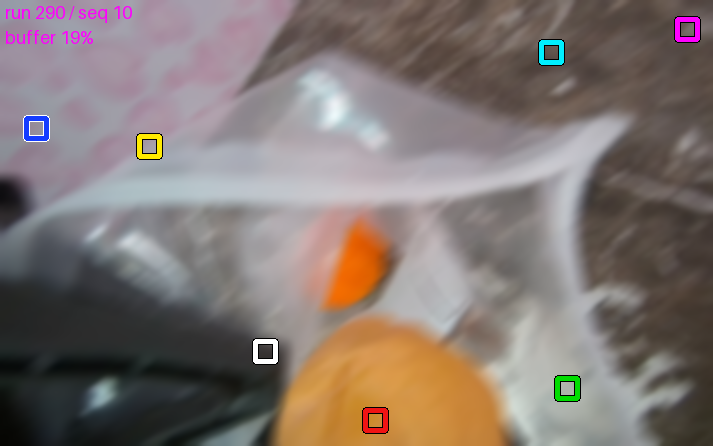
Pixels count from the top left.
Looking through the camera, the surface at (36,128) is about 0.433 m away.
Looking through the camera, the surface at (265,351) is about 0.083 m away.
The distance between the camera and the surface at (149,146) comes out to 0.509 m.
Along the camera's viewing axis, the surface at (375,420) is 0.065 m out.
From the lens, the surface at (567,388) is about 0.180 m away.
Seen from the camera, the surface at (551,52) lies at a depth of 0.236 m.
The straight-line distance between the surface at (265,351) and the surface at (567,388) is 0.198 m.
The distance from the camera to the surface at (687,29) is 0.190 m.
